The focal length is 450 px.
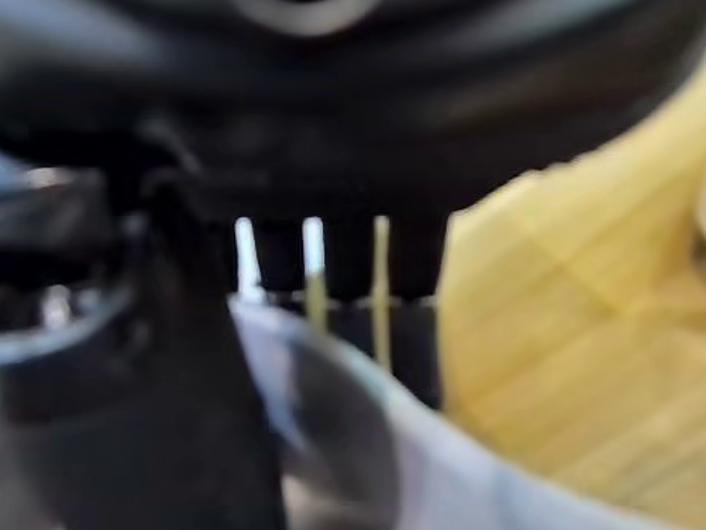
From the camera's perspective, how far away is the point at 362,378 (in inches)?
3.73

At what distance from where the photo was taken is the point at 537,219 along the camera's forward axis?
127mm

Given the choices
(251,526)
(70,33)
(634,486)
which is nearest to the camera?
(70,33)

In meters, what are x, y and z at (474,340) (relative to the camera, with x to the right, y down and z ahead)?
(0.034, 0.021, 0.127)

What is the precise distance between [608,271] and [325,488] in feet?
0.306

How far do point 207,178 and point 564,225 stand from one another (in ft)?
0.341

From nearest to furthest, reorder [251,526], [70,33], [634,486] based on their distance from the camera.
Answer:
1. [70,33]
2. [251,526]
3. [634,486]

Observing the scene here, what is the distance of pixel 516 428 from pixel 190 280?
0.101 meters

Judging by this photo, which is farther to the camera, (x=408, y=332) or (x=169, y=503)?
(x=408, y=332)

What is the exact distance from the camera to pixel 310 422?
4.02 inches

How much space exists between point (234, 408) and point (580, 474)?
92 mm

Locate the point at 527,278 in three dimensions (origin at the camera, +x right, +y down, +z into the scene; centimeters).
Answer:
(4.8, 0.4, 12.7)

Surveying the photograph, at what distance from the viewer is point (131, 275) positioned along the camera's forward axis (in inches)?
1.99

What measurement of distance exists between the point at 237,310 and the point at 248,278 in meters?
0.018

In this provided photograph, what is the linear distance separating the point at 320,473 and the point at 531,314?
71mm

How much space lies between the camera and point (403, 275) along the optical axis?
11.6 centimetres

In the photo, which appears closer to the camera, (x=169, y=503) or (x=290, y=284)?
(x=169, y=503)

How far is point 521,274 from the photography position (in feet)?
0.416

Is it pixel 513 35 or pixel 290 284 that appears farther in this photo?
pixel 290 284

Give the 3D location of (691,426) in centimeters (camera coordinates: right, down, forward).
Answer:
(7.7, 3.7, 10.2)

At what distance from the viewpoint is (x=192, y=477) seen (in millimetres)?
60

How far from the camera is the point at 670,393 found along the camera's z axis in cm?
11.2

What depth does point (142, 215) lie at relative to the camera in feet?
0.178
